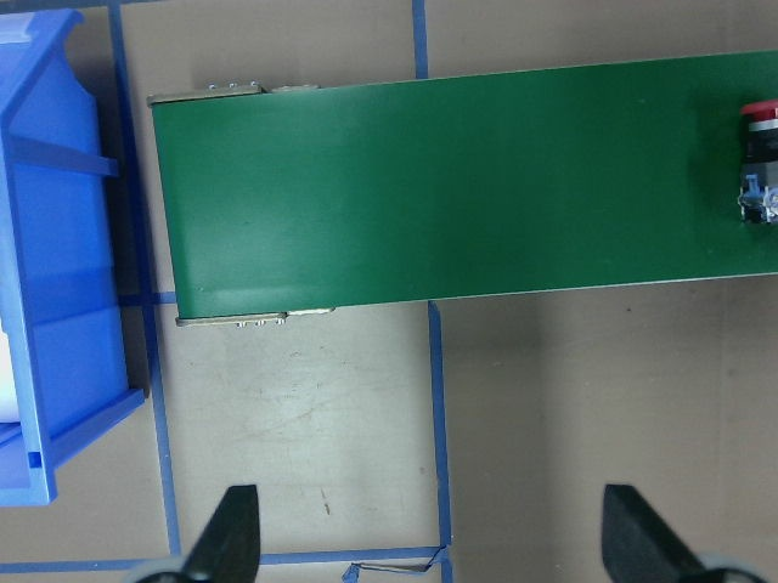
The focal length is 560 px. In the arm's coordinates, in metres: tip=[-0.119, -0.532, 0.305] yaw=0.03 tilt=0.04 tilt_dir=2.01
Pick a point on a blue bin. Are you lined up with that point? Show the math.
Blue bin: pixel (61, 321)
Going straight down, the gripper lands at: (416, 334)
Gap right in the picture ≈ -0.242 m
Gap up in the picture ≈ 0.025 m
Picture right, in the arm's axes = (cos(yaw), sin(yaw)) = (cos(0.03), sin(0.03)) = (1.000, 0.030)
Picture up, in the arm's axes = (-sin(yaw), cos(yaw)) = (-0.030, 1.000)
Move = gap right × picture right + gap up × picture up = -0.242 × (1.000, 0.030) + 0.025 × (-0.030, 1.000) = (-0.243, 0.018) m
Target = tip + move = (-0.119, -0.532) + (-0.243, 0.018) = (-0.362, -0.514) m
Length of the move = √((-0.243)² + 0.018²) = 0.244 m
Lined up (within 0.02 m)? 0.244 ≥ 0.02, so no
